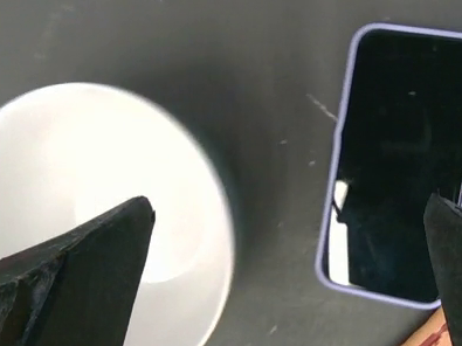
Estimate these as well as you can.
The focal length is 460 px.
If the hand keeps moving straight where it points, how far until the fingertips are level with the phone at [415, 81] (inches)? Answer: about 4.1 inches
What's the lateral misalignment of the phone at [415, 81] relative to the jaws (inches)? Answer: right 2.6 inches
